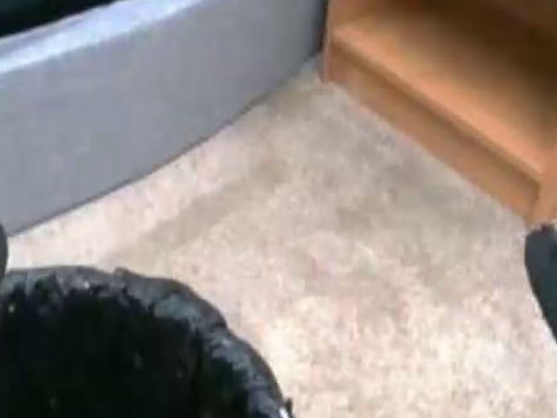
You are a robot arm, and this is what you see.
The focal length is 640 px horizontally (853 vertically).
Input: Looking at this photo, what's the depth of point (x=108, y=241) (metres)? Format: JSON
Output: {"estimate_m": 0.798}
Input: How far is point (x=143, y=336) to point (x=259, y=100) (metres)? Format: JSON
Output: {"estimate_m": 0.681}
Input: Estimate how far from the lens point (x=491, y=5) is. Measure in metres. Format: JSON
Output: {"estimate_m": 1.181}
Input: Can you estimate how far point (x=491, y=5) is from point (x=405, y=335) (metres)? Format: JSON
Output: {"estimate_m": 0.612}
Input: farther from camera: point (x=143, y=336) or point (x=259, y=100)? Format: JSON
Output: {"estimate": "point (x=259, y=100)"}
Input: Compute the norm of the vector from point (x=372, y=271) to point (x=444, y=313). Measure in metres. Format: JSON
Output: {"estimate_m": 0.094}
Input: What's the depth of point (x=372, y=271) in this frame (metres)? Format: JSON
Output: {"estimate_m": 0.820}
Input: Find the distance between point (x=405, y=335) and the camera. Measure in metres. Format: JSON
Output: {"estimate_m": 0.758}
